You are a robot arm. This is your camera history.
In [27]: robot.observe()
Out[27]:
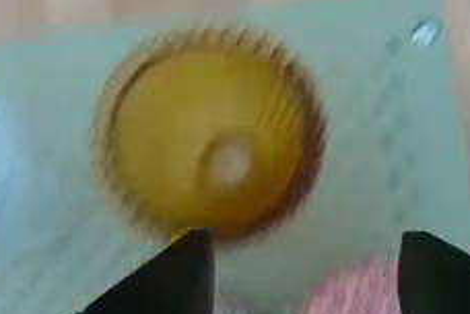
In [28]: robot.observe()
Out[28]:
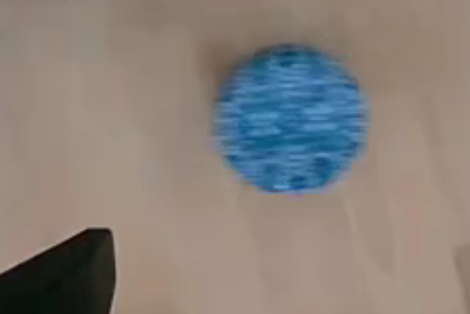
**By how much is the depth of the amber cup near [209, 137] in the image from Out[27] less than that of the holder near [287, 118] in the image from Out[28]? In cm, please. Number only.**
8.1

